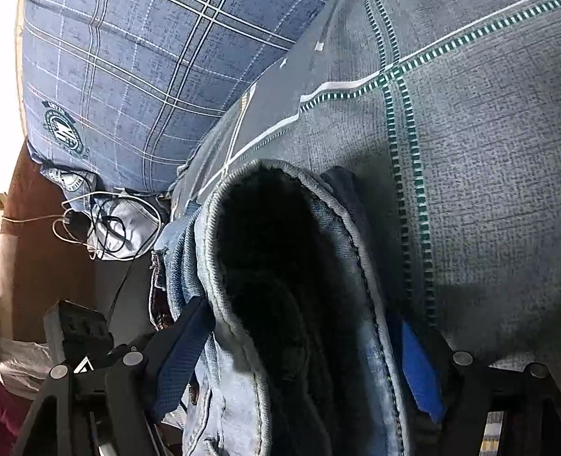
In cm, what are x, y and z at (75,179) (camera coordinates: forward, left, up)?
(57.7, 52.1, 12.1)

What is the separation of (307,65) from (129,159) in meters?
0.47

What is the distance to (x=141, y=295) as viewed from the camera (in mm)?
569

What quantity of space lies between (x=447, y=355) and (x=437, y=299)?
0.04 meters

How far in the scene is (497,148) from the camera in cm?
8.8

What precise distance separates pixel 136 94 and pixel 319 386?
1.551ft

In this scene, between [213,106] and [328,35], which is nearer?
[328,35]

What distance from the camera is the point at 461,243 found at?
10.0cm

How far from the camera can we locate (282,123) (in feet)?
0.78

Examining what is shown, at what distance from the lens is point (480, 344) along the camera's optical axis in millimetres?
85

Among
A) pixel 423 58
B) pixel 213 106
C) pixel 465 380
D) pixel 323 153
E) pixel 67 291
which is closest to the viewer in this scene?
pixel 465 380

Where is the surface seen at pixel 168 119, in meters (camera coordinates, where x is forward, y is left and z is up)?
(0.433, 0.192, 0.182)

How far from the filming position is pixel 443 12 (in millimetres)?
106

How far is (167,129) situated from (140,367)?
46.7 cm

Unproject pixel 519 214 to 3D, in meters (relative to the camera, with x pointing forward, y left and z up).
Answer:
(0.078, -0.088, 0.005)

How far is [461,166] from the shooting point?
10.3cm

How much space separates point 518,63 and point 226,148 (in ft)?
1.06

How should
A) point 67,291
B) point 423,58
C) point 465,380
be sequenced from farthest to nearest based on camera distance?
point 67,291 > point 423,58 > point 465,380

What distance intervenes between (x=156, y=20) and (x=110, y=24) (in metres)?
0.08

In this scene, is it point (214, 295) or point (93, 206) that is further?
point (93, 206)

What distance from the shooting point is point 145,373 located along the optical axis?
72 millimetres

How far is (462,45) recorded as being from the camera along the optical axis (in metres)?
0.10

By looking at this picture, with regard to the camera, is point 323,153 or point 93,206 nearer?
point 323,153
